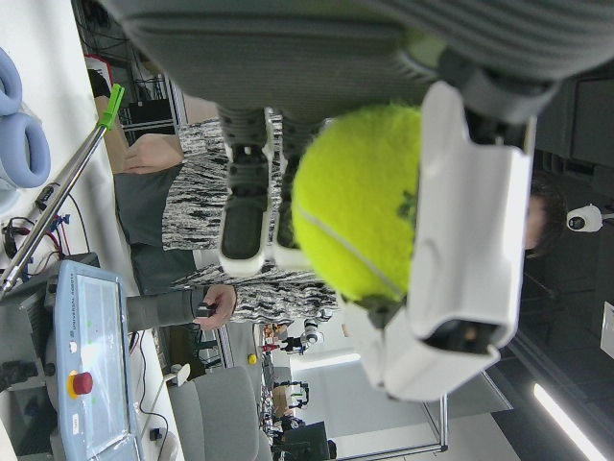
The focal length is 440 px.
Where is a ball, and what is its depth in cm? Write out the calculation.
Position in the image: (355, 189)
Edges: (348, 297), (360, 109)
Size in the image = √((360 − 348)² + (297 − 109)²) = 188 px
Actual size ≈ 4.6 cm
Distance from the camera = focal length × actual size / size in the image = 440 × 4.6 / 188 = 10.8 cm
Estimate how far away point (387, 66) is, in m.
0.089
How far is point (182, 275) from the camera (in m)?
1.129
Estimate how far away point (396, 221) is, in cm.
10.2
